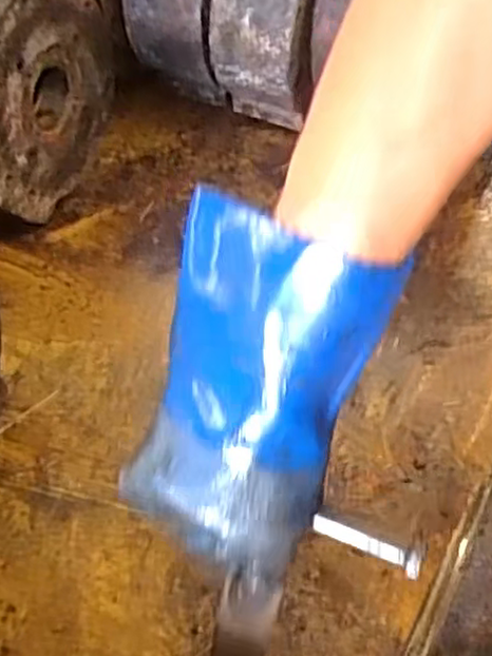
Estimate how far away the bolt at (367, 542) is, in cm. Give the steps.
Opposite edges: (314, 516), (420, 568)
True span ≈ 6.0 cm
Span in pixels = √((420 − 314)² + (568 − 516)²) = 118 px
Focal length ≈ 740 px
Distance = focal length × true span / span in pixels = 740 × 6.0 / 118 = 37.6 cm
